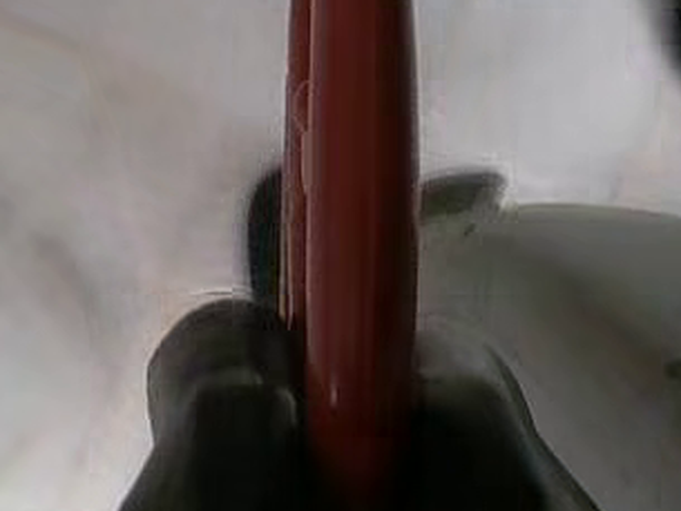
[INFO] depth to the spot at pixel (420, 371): 7 cm
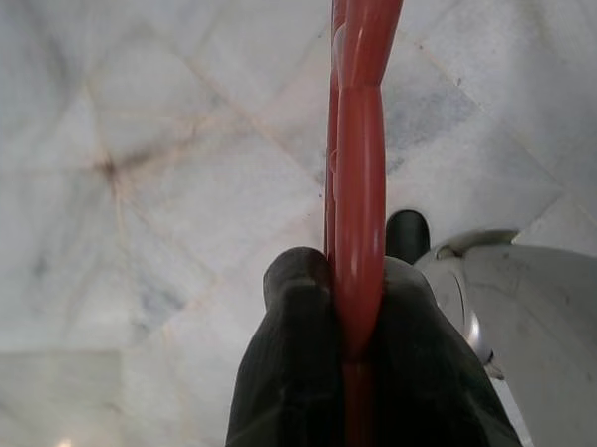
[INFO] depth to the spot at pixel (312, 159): 64 cm
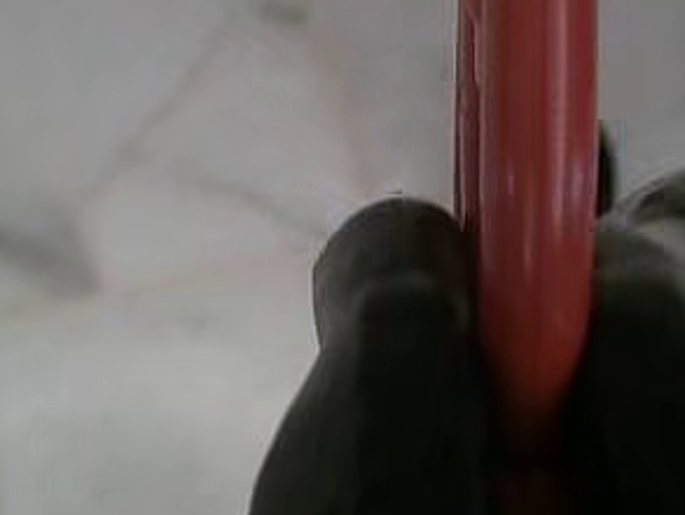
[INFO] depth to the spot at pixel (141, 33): 66 cm
